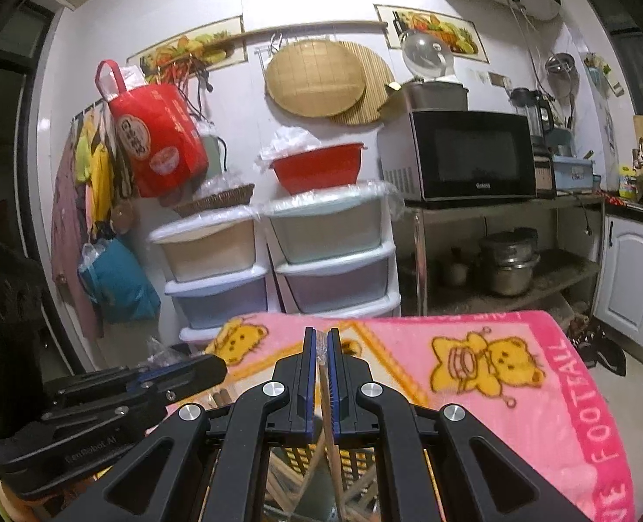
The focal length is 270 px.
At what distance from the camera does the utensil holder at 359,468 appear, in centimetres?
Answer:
Roughly 18 centimetres.
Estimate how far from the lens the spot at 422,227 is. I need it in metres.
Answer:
Roughly 0.66 metres.
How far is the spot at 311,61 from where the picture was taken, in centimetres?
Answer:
Roughly 83 centimetres.
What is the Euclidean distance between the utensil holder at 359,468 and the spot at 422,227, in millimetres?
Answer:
Roughly 596 millimetres.
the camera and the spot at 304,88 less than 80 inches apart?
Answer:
Yes.
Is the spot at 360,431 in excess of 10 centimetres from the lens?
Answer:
No.
